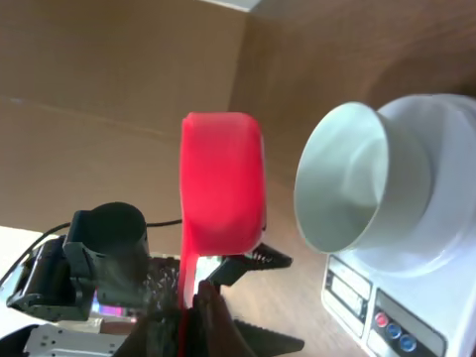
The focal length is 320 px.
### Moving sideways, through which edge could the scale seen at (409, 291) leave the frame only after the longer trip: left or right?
left

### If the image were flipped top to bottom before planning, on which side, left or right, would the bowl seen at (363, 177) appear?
right

